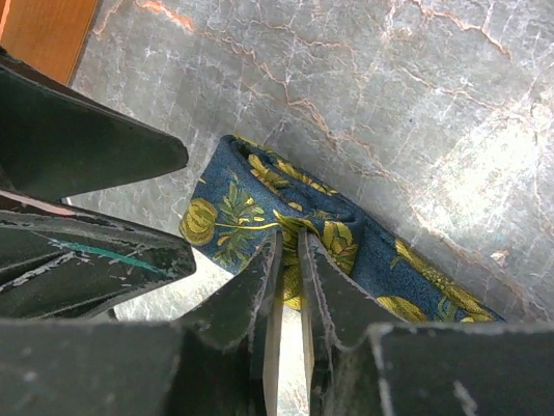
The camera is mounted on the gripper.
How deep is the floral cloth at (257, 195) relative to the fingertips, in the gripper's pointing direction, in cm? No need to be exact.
1 centimetre
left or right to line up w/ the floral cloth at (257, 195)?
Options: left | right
left
